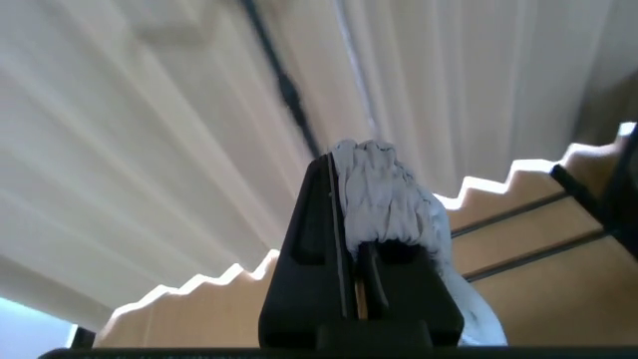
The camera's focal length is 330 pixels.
From where the picture was taken, the surface at (x=224, y=185) is about nine hundred ninety-four millimetres away.
Of the surface at (x=23, y=173) and the surface at (x=232, y=325), the one in front from the camera's view is the surface at (x=23, y=173).
Depth-wise, of the surface at (x=230, y=314) and the surface at (x=535, y=257), the nearer is the surface at (x=535, y=257).
distance from the surface at (x=232, y=325) to the surface at (x=224, y=185) is roughly five hundred fifty-nine millimetres
The camera is separated from the surface at (x=442, y=144) by nine hundred ninety-two millimetres.
The surface at (x=74, y=176) lies at roughly eight hundred sixty-three millimetres from the camera.
